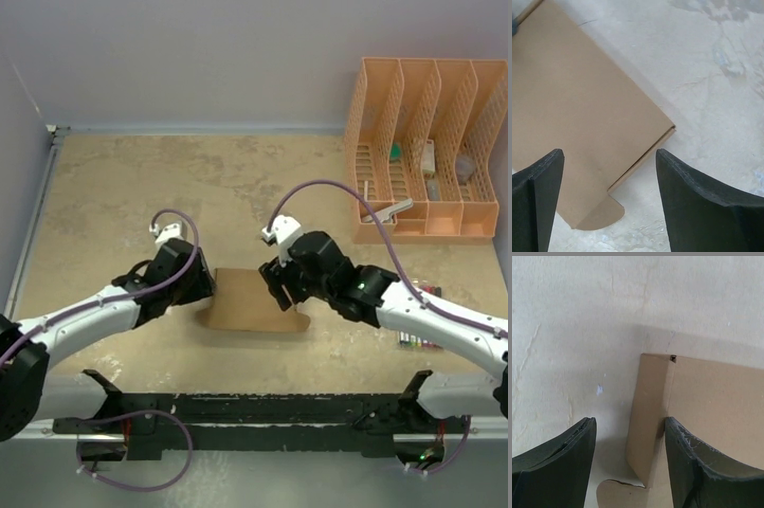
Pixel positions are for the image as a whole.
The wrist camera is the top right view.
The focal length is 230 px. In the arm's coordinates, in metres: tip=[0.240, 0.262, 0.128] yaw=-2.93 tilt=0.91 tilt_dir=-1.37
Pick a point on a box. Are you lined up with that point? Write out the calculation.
Box: pixel (557, 105)
Where the gripper would land if lowered straight down: (608, 146)
Error right in the picture ≈ -0.050 m
Error up in the picture ≈ 0.039 m
Picture right, in the arm's axes = (cos(yaw), sin(yaw)) = (cos(-2.93), sin(-2.93)) = (-0.978, -0.210)
Picture up, in the arm's axes = (-sin(yaw), cos(yaw)) = (0.210, -0.978)
Move = error right * picture right + error up * picture up = -0.050 * (-0.978, -0.210) + 0.039 * (0.210, -0.978) = (0.057, -0.028) m
Target = tip + move = (0.240, 0.262) + (0.057, -0.028) = (0.297, 0.234) m
Length of the move = sqrt(0.057^2 + (-0.028)^2) = 0.064 m
Lined up (within 0.02 m)? 0.064 >= 0.02, so no
